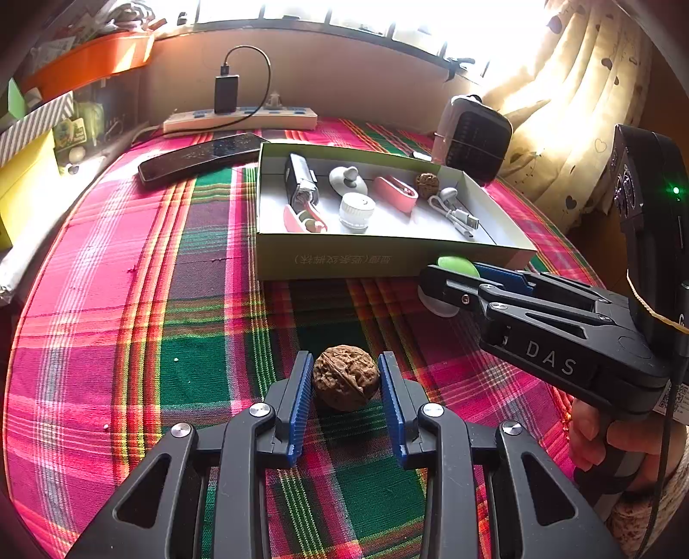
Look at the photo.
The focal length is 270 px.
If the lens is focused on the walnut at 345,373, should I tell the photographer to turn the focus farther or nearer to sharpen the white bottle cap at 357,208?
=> Farther.
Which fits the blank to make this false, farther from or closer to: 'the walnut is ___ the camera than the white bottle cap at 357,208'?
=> Farther from.
